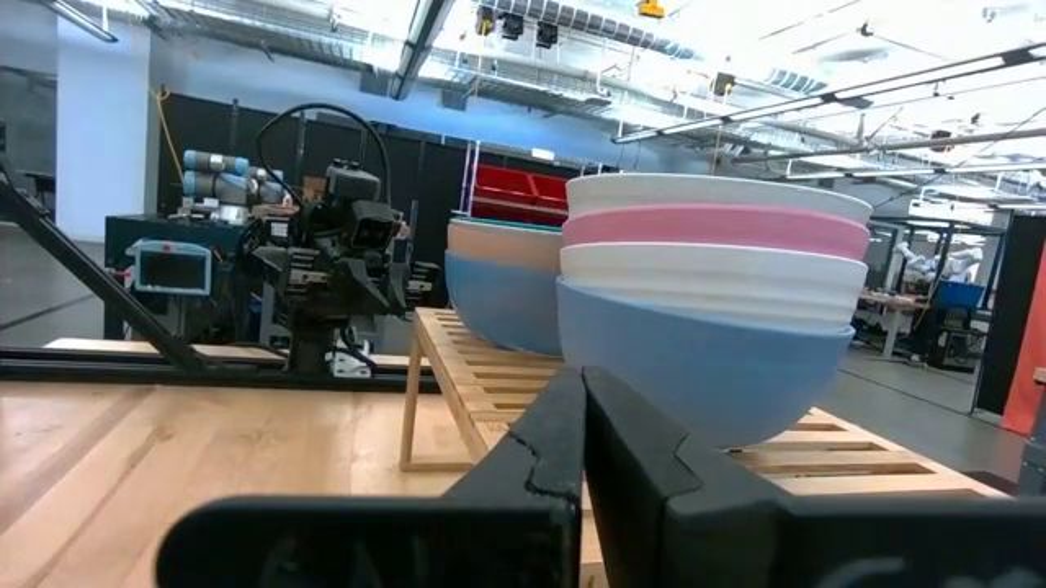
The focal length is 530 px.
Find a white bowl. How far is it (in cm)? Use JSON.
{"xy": [760, 286], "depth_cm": 20.4}
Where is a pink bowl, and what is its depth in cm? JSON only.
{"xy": [790, 229], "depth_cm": 20.6}
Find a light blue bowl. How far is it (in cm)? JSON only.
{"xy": [736, 378], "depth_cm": 21.4}
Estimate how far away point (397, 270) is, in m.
0.616
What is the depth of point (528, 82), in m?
5.390
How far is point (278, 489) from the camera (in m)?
0.471
